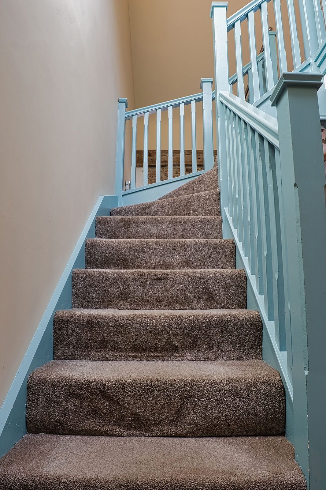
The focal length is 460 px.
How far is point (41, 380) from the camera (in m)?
1.50
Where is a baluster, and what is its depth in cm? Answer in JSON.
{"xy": [275, 248], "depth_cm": 151.9}
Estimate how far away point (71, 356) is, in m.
1.73
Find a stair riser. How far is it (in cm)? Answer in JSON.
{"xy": [155, 408], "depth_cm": 146.2}
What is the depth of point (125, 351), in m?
1.71
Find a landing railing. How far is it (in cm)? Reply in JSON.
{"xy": [158, 111], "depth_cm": 354.9}
